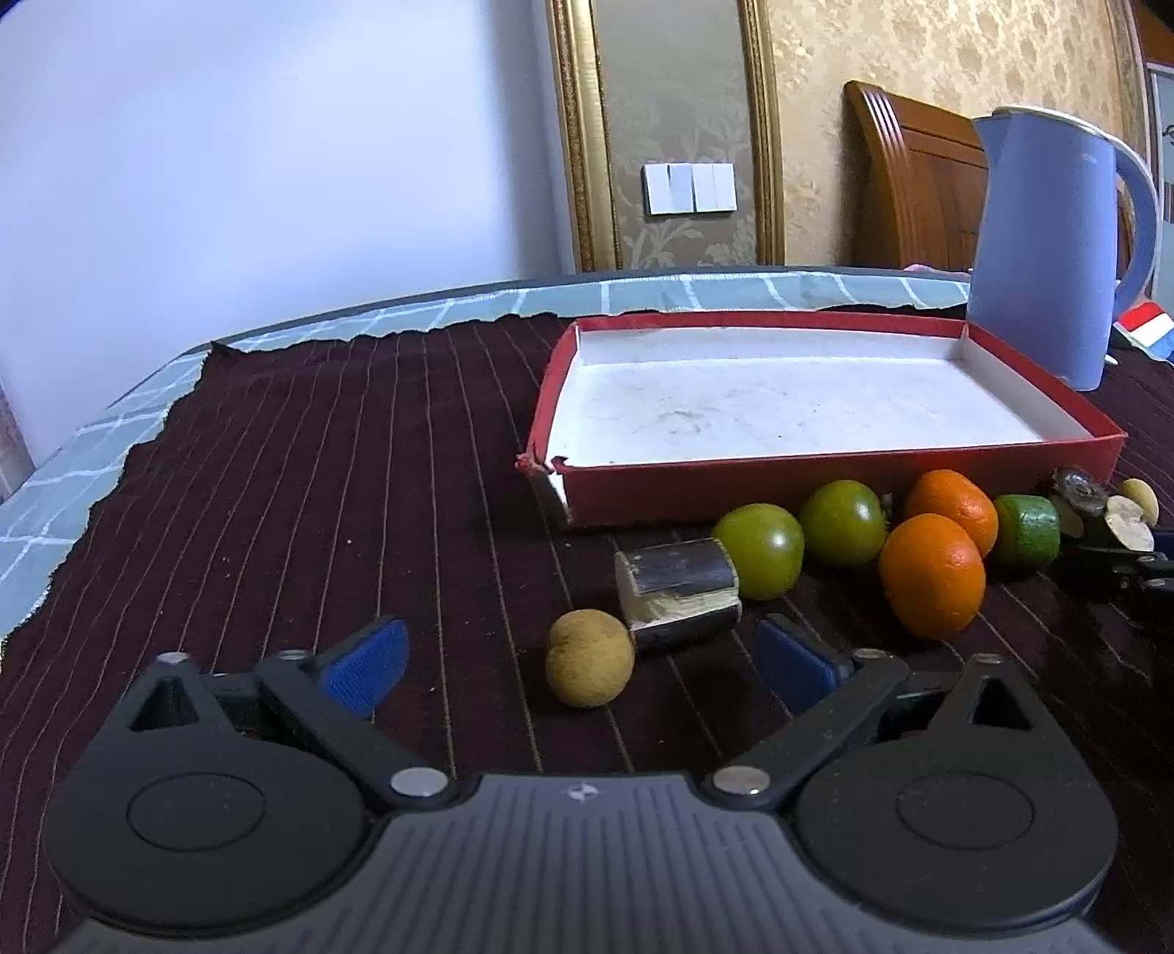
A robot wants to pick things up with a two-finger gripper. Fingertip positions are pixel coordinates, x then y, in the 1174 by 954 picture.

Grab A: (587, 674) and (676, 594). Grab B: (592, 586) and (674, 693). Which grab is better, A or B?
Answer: B

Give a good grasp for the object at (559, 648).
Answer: [[593, 583], [678, 683]]

